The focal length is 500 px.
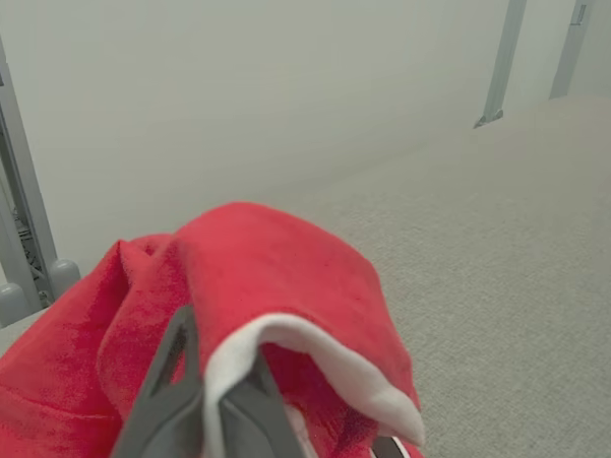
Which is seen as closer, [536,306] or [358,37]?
[536,306]

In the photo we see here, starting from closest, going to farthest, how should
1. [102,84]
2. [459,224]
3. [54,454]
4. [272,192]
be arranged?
[54,454]
[459,224]
[102,84]
[272,192]

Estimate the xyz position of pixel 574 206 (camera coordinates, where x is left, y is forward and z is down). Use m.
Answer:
(-0.219, 0.468, -0.016)

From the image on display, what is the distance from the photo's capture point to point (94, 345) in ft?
0.38

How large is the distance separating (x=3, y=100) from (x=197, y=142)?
0.27m

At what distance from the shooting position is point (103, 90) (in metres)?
0.57

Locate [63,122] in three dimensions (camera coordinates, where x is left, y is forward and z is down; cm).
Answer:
(28.0, 55.2, -12.7)

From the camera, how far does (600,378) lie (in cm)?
28.5

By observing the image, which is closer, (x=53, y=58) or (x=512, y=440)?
(x=512, y=440)

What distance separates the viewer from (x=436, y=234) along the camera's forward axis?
16.72 inches

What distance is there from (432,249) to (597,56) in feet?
2.77

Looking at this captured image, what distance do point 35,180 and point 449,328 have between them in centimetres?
48.0

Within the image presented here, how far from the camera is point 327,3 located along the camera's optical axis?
0.78 metres

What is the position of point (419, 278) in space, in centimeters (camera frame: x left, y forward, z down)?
(-7.6, 36.4, 3.5)

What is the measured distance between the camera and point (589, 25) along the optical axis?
1052 millimetres

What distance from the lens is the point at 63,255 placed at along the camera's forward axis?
0.61 m

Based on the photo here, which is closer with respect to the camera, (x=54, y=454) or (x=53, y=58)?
(x=54, y=454)

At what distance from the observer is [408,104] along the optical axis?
1.02m

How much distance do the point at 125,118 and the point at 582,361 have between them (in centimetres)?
53.0

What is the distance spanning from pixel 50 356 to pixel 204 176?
63.7 centimetres

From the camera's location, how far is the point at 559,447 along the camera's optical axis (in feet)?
0.80

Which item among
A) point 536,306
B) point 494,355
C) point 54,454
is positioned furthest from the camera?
point 536,306

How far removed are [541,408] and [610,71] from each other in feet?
3.16
